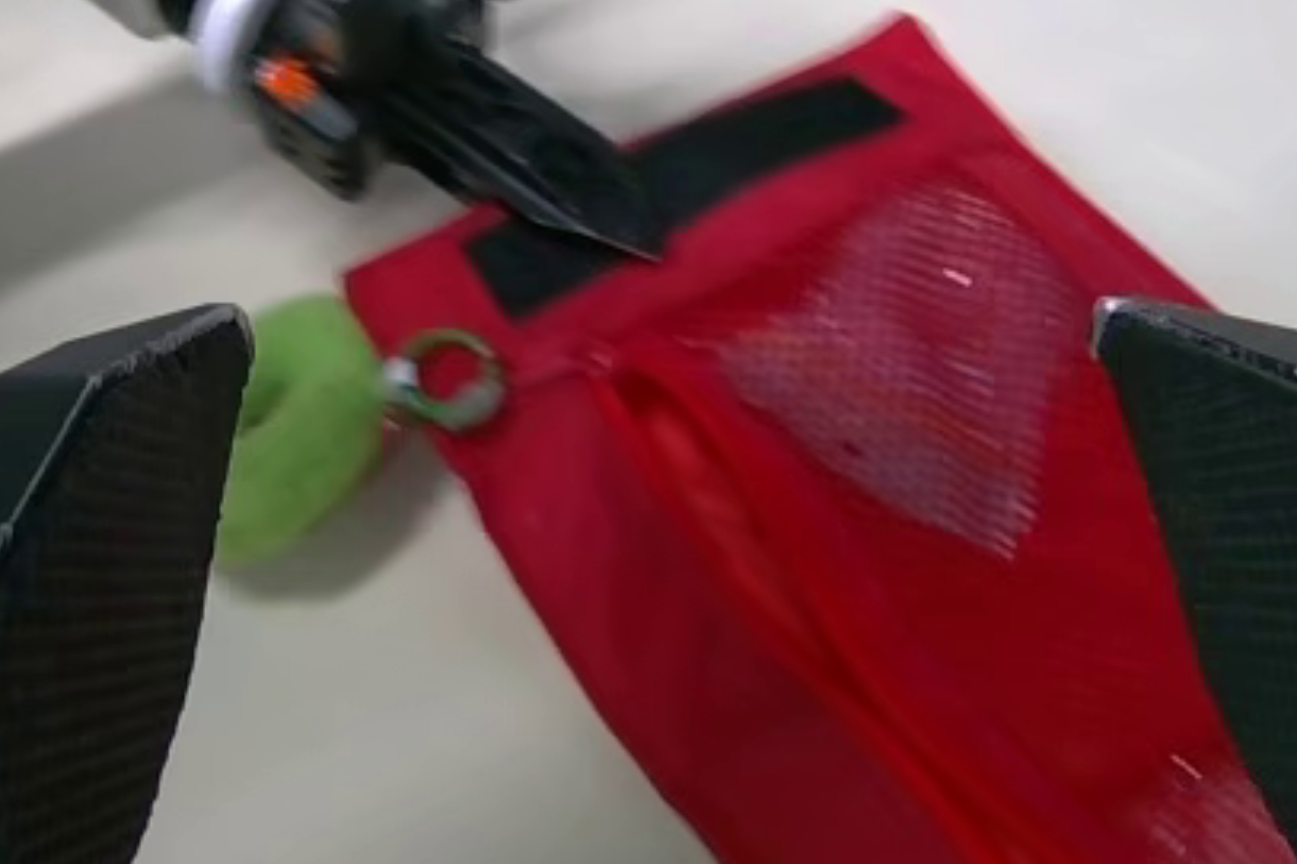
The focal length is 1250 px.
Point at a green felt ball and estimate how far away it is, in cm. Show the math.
Position in the image: (313, 422)
Endpoints: (289, 548), (334, 297)
Size in the image = √((334 − 289)² + (548 − 297)²) = 255 px
Actual size ≈ 6.1 cm
Depth = focal length × actual size / size in the image = 1250 × 6.1 / 255 = 29.9 cm
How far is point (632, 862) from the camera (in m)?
0.221
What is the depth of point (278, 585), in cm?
26.5
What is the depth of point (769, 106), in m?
0.328
